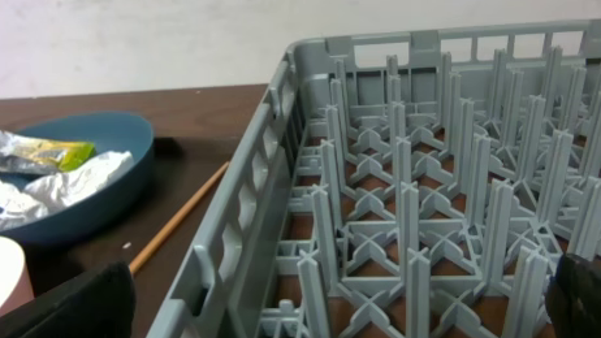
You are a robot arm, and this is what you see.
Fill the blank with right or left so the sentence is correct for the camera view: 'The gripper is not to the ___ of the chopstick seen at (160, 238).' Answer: Left
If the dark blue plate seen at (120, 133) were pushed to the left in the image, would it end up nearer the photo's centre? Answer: No
